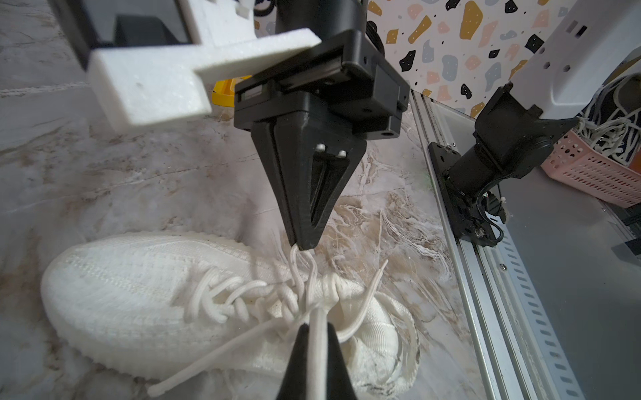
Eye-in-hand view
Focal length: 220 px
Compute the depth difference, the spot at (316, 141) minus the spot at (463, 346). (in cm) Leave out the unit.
-11.5

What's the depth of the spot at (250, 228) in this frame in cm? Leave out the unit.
22.1

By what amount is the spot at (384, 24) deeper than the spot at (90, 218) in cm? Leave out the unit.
31.0

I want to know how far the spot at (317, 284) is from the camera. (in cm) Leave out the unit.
13.6

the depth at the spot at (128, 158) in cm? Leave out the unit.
21.8

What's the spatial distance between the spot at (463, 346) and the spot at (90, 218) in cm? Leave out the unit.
35.8

